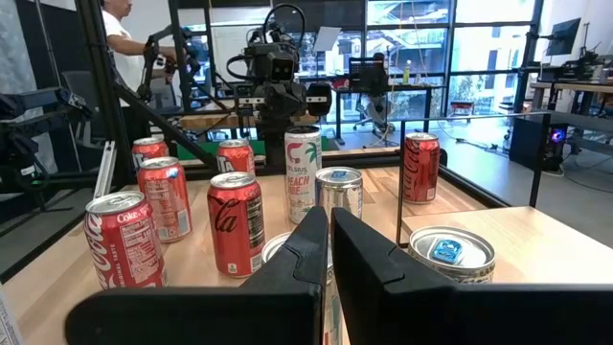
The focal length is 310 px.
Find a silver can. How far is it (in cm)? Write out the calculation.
Pixel: (339, 183)
Opposite edges: (315, 192), (362, 192)
Span in pixels = 362 - 315 = 47 px
Real span ~ 5.0 cm
Depth = focal length * real span / span in pixels = 310 * 5.0 / 47 = 33.0 cm
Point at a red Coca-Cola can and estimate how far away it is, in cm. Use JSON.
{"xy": [120, 230], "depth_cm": 30.2}
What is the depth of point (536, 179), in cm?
44.1
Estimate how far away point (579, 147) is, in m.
3.284
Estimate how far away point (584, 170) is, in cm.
305.8
